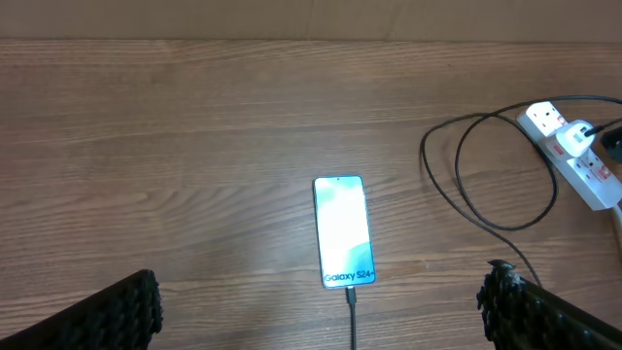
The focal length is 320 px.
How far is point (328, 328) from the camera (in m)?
0.423
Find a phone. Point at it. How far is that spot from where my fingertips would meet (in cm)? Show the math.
Where the fingertips would meet: pixel (308, 287), depth ≈ 9.5 cm
Phone: pixel (342, 220), depth ≈ 46.0 cm
Forward = object depth − fingertip depth = 46.0 − 9.5 = 36.5 cm
Right of the fingertips ≈ 4.5 cm
Down from the fingertips ≈ 3.1 cm
Straight-line distance = √(forward² + right² + down²) = √(36.5² + 4.5² + 3.1²) = 36.9 cm
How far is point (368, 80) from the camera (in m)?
0.543
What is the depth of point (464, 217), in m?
0.497
